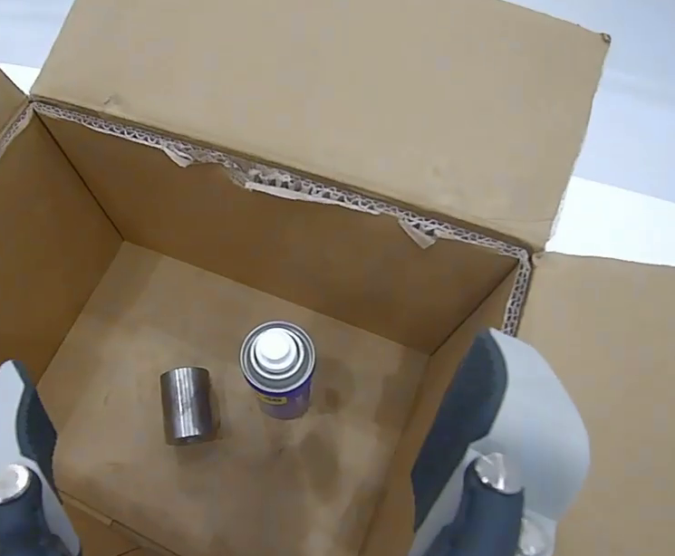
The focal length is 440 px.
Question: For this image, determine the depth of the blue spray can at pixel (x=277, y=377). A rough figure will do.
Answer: 233 mm

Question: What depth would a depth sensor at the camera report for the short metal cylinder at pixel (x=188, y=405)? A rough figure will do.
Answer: 289 mm

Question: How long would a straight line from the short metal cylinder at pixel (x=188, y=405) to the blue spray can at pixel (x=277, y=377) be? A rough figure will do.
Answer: 98 mm

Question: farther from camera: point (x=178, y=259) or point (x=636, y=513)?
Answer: point (x=178, y=259)

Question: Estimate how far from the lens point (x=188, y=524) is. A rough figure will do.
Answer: 292 mm

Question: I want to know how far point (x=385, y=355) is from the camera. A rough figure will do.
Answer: 353 mm

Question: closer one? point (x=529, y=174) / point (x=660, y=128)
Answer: point (x=529, y=174)

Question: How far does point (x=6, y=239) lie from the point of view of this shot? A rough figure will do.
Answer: 256 mm

